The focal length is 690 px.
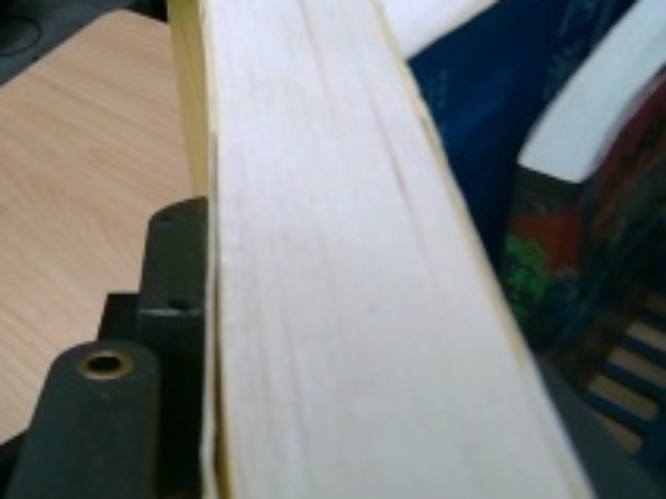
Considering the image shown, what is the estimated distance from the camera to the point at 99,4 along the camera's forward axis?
72.21 inches

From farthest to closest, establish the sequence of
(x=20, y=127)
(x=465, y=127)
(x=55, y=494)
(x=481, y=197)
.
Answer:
(x=20, y=127)
(x=481, y=197)
(x=465, y=127)
(x=55, y=494)

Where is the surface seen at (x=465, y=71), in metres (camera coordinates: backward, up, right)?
(-0.266, 0.067, 0.048)

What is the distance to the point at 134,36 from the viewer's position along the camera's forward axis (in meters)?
0.686

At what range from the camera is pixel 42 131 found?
598mm

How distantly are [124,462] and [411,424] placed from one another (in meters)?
0.026

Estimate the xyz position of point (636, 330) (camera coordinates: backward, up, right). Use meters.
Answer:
(-0.450, -0.047, 0.175)

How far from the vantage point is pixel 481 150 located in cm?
30.9

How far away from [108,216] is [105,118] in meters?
0.127

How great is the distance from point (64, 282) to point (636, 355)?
1.230 feet

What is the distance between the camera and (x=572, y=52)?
324 millimetres

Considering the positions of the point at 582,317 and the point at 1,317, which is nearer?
the point at 582,317

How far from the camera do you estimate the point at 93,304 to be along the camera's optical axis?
18.69 inches

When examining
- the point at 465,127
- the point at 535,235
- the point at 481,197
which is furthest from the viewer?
the point at 481,197

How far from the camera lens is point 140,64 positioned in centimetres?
65.3

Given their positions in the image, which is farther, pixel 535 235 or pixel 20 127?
pixel 20 127

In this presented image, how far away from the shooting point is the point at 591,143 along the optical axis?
0.205 metres

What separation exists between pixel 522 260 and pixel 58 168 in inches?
17.88

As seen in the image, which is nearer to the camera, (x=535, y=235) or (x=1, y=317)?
(x=535, y=235)

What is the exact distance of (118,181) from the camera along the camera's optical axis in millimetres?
552

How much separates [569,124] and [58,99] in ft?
1.784

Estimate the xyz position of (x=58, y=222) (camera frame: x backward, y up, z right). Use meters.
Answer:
(-0.525, 0.021, -0.222)
